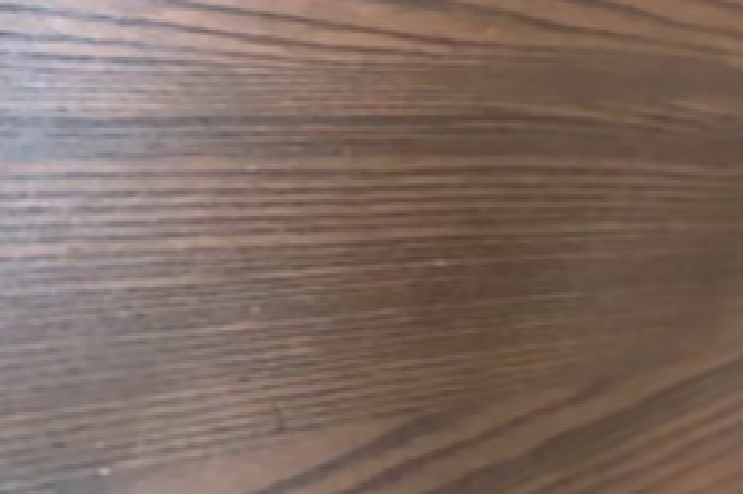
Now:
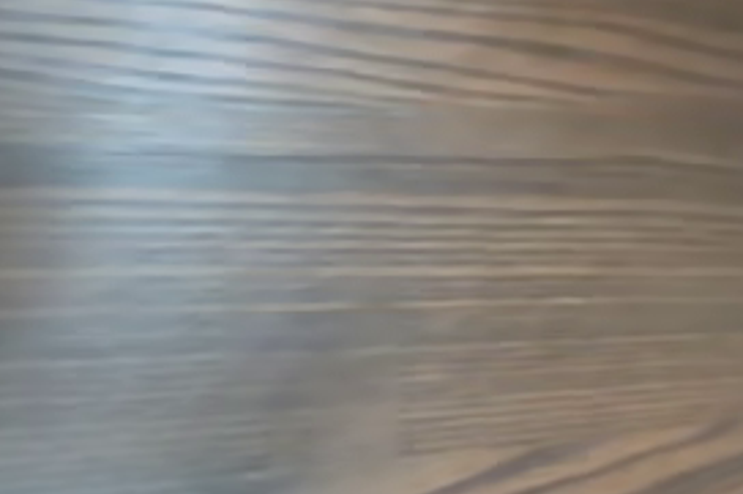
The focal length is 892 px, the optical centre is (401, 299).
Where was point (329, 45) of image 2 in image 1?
out of view
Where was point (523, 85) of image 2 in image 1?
[379, 38]
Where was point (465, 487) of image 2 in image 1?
[343, 463]
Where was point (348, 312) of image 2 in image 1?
[204, 286]
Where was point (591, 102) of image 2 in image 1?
[452, 54]
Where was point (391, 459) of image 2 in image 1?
[262, 440]
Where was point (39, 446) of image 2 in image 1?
out of view
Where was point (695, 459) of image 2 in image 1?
[577, 418]
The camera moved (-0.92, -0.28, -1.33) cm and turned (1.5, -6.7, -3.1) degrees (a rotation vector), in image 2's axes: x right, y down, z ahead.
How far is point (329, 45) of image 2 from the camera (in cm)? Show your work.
Match in image 1: out of view, so can't triangulate
Depth by eye ≈ 24.1 cm
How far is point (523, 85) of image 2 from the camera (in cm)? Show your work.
Match in image 1: (379, 38)
Lens distortion: small
Corrected for the turn = (379, 38) rotated by (-1.5, 6.7, 3.1) degrees = (497, 64)
Disparity in x = 497 - 523 = -26 px
Pixels from centre = 497 - 401 = 96 px
Depth = (focal length * move right - pixels from centre * move ahead) / disparity = (892 * (-0.92) - 96 * (-1.33)) / (-26) = (-820.64 - (-127.68)) / (-26) = -692.96 / (-26) = 26.7 cm
